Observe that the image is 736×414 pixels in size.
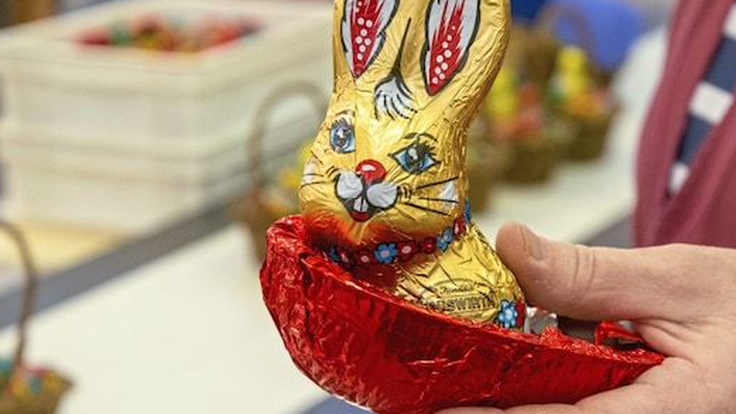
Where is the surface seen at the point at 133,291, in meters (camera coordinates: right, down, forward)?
(-0.25, 0.09, 1.33)

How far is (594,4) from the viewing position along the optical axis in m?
2.08

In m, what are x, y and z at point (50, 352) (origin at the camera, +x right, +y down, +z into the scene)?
(-0.30, 0.14, 1.19)

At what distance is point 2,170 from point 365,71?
289 cm

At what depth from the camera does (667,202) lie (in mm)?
728

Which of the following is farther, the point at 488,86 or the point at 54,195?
the point at 54,195

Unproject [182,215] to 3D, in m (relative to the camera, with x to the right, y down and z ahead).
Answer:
(-0.24, 0.01, 1.62)

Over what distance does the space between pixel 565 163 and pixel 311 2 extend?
580mm

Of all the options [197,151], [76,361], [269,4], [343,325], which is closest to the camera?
[343,325]

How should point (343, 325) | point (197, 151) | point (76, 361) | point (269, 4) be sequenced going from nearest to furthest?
point (343, 325) < point (76, 361) < point (197, 151) < point (269, 4)

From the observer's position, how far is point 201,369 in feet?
3.74

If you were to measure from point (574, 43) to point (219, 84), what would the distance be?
2.06 feet

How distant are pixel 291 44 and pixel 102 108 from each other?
11.5 inches

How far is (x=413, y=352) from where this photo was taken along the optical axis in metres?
0.44

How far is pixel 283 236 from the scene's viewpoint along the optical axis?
0.46 m

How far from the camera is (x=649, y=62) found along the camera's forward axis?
2.26 m

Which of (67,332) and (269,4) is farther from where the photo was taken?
(269,4)

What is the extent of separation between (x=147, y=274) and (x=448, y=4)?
97cm

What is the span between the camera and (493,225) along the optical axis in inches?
58.0

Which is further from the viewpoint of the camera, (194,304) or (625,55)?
(625,55)

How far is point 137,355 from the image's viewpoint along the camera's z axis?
1.17 metres

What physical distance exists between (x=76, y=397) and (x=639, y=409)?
0.75 meters

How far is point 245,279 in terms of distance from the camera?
4.47 ft
